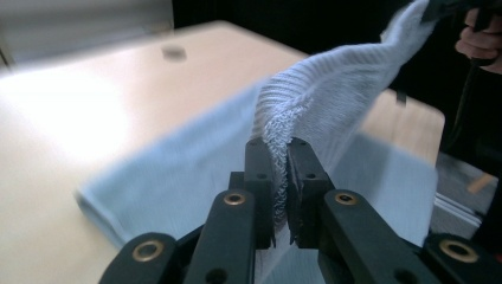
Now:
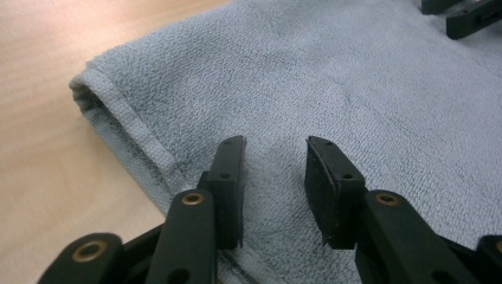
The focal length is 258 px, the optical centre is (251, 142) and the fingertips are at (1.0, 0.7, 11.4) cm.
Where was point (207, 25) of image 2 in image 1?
[139, 156]
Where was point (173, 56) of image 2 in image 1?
[121, 177]
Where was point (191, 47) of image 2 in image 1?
[130, 171]
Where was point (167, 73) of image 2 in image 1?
[118, 187]
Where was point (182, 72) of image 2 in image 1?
[126, 185]
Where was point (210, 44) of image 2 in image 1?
[140, 167]
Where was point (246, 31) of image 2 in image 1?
[161, 155]
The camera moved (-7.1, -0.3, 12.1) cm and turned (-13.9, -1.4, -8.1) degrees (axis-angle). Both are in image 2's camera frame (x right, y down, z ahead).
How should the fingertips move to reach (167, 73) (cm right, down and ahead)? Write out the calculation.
Same point in image 1: (118, 187)
Lens distortion: too large to triangulate
Depth by eye: about 10.8 cm
Right of the camera = (x - centre x) * depth / focal length = (167 - 251) * 10.8 / 258 = -3.5 cm
Down from the camera = (y - centre y) * depth / focal length = (73 - 142) * 10.8 / 258 = -2.9 cm
From the fingertips = (right, down, depth) - fingertips = (-3.5, -2.9, 10.8) - (1.0, 0.7, 11.4) = (-4.5, -3.6, -0.6) cm
Would closing now pinch that exact spot? no
